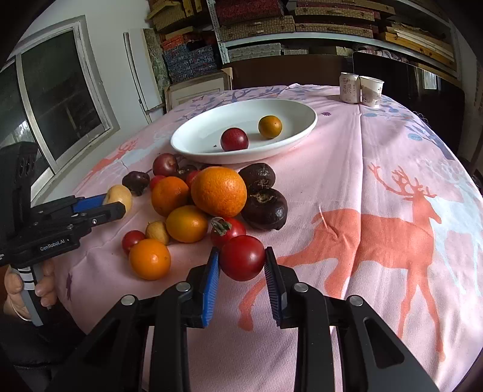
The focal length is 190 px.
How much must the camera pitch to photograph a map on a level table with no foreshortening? around 49°
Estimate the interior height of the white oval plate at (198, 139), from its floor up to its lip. around 3 cm
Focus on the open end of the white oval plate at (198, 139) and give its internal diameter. around 25 cm
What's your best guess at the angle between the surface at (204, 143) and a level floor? around 2°
